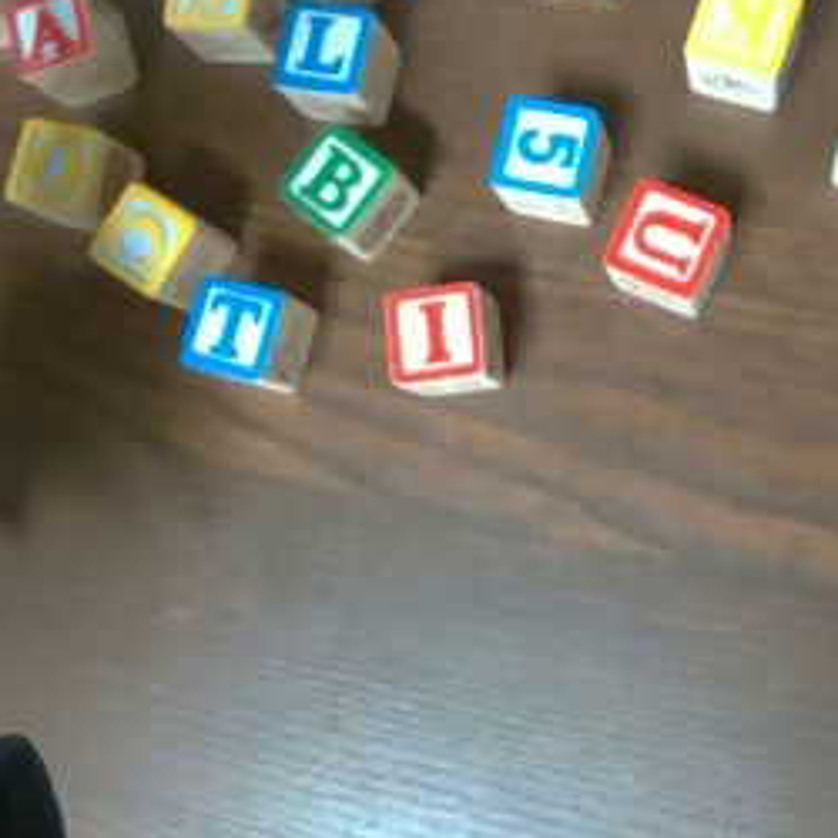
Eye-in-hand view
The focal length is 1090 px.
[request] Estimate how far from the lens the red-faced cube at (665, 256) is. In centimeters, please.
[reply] In this image, the depth of the red-faced cube at (665, 256) is roughly 32.8 centimeters.
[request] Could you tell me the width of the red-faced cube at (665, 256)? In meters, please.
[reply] In reality, the red-faced cube at (665, 256) is 0.033 meters wide.
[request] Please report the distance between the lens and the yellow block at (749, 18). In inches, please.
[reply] The yellow block at (749, 18) appears at a camera distance of 13.1 inches.
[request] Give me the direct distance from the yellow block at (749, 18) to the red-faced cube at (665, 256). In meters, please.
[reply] The real-world distance between the yellow block at (749, 18) and the red-faced cube at (665, 256) is approximately 0.078 meters.
